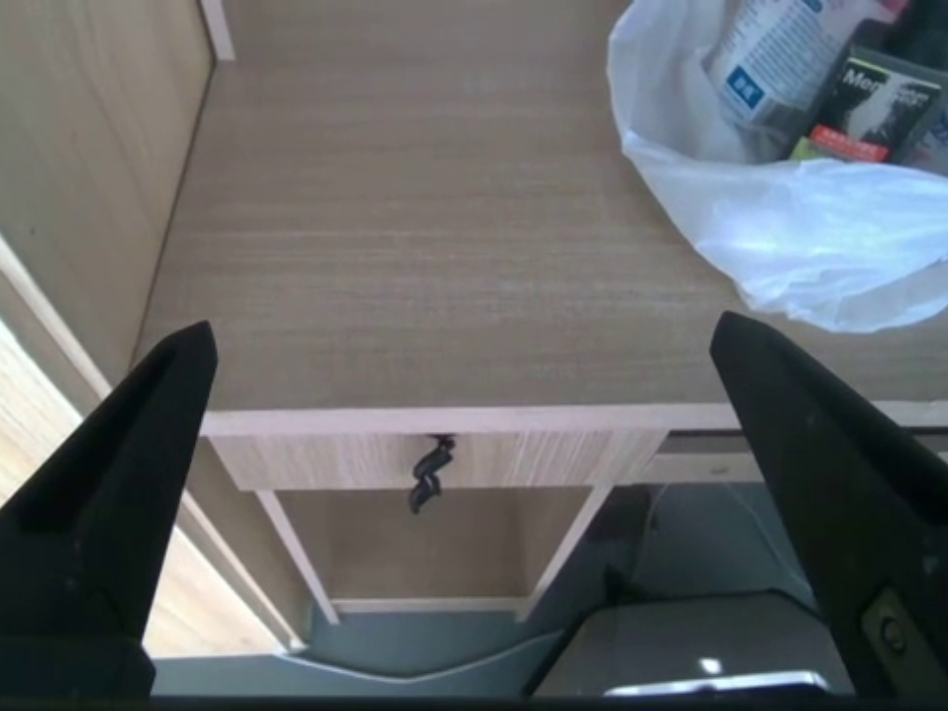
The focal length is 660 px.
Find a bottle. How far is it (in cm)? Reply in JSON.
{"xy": [889, 89], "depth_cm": 35.5}
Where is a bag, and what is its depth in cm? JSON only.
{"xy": [850, 245], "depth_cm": 32.1}
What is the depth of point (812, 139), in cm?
39.5
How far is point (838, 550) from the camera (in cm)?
9.3
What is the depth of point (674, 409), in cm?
34.2
